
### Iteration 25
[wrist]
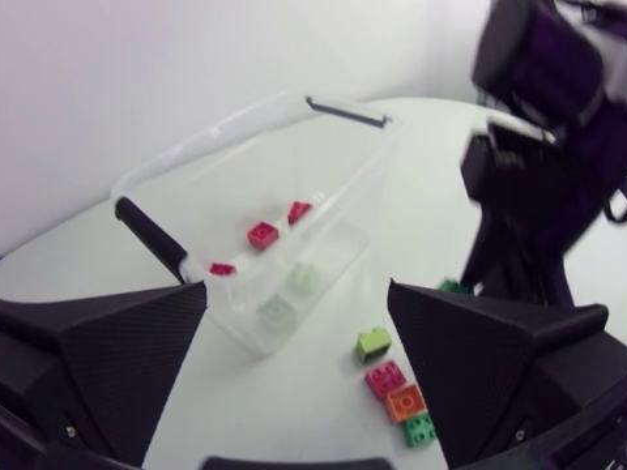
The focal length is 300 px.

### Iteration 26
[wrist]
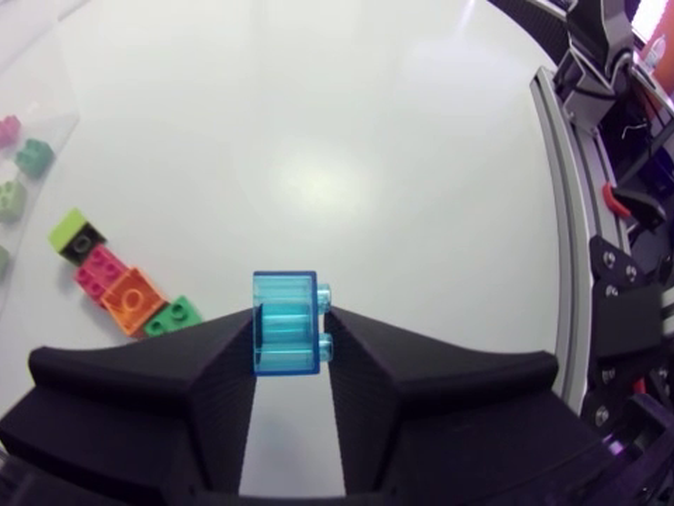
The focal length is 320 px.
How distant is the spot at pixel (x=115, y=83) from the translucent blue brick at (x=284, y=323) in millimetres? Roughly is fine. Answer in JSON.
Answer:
{"value_mm": 344}
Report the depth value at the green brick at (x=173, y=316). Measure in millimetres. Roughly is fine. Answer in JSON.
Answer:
{"value_mm": 155}
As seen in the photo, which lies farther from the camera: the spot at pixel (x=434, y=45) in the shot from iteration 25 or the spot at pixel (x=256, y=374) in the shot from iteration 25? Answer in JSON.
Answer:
{"value": "spot at pixel (x=434, y=45) in the shot from iteration 25"}
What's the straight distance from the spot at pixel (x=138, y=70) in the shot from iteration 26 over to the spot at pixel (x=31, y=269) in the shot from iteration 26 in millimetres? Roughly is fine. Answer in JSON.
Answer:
{"value_mm": 246}
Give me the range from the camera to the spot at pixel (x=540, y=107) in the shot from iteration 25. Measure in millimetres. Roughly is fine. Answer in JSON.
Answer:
{"value_mm": 108}
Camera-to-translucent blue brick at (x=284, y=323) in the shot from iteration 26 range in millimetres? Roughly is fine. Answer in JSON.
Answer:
{"value_mm": 96}
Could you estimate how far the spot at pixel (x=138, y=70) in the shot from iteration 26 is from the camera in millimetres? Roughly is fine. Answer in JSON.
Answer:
{"value_mm": 264}
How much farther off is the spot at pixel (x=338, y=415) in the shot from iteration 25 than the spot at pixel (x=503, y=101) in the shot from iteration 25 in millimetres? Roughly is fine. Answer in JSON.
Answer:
{"value_mm": 138}
